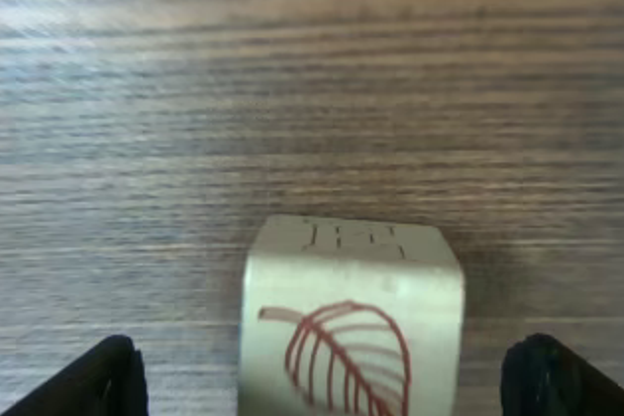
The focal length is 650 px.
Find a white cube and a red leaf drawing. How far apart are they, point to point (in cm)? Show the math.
White cube: at (353, 315), depth: about 8.8 cm
Red leaf drawing: at (353, 377), depth: about 8.9 cm
Offset in the image plane: about 0.9 cm
Depth offset = 8.9 - 8.8 = 0.1 cm
Total distance = sqrt(offset in the image plane^2 + depth offset^2) = sqrt(0.9^2 + 0.1^2) = 0.9 cm
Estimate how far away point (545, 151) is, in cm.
11.5
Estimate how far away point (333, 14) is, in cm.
11.4
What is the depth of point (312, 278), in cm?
8.9
